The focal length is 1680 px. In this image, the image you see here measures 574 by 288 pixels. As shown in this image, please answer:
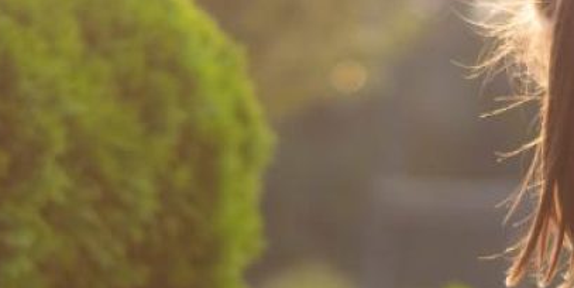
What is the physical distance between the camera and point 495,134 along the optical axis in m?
23.2

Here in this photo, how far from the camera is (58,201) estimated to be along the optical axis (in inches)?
149

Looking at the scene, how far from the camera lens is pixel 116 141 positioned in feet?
13.0

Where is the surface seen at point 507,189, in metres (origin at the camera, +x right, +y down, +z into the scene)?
(2.62, 0.55, 19.99)

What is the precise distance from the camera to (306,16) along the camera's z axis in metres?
14.0

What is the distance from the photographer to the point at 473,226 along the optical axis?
20.1 metres

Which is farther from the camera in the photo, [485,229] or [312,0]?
[485,229]

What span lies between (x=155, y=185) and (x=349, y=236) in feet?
56.5

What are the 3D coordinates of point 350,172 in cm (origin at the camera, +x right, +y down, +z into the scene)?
(80, 36, 2128)

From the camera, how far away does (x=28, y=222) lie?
12.0 feet

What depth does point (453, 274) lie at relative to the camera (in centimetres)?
2015

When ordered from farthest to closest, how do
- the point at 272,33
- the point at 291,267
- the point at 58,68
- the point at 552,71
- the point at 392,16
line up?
1. the point at 291,267
2. the point at 392,16
3. the point at 272,33
4. the point at 58,68
5. the point at 552,71

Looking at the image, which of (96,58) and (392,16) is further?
(392,16)

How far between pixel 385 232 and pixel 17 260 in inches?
681

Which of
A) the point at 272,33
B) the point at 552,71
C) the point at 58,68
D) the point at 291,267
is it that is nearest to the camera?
the point at 552,71

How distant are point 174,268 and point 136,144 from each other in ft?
1.28

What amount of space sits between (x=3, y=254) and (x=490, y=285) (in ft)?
48.1

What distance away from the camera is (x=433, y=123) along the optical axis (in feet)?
77.2

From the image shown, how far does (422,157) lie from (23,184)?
67.3 feet

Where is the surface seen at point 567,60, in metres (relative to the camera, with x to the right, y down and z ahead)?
(0.34, -0.10, 2.00)

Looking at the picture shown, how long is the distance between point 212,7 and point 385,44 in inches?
123

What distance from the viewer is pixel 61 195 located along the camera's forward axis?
3.76 m

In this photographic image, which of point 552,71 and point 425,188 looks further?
point 425,188
